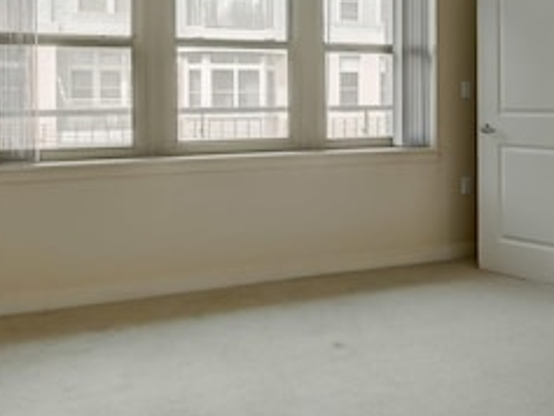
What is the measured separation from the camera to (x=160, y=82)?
13.9ft

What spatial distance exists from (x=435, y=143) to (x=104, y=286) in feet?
7.32

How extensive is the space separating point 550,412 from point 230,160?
2.42m

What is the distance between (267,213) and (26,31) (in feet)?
5.51

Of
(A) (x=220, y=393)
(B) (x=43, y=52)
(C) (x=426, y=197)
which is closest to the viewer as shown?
(A) (x=220, y=393)

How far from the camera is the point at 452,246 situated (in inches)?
193

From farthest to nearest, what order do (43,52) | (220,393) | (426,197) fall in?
1. (426,197)
2. (43,52)
3. (220,393)

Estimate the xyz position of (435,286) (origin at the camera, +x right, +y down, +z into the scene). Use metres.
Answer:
(0.97, 0.47, 4.24)

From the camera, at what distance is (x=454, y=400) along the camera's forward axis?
2.70 metres

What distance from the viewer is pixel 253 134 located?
4.50 meters

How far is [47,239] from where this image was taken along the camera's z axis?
4.13 meters

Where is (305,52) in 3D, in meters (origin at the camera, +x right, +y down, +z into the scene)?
(0.19, -1.00, 4.47)

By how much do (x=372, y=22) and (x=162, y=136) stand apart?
5.12 ft

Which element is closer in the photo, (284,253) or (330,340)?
(330,340)

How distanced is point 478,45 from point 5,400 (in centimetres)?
330

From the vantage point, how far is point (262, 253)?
177 inches

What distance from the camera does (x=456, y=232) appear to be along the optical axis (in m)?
4.89

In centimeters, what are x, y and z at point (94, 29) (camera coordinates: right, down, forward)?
(-100, -102, 410)

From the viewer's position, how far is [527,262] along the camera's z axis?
4.29m

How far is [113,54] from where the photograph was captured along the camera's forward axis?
4.16m

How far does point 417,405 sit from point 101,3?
9.17 feet

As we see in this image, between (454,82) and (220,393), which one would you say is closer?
(220,393)
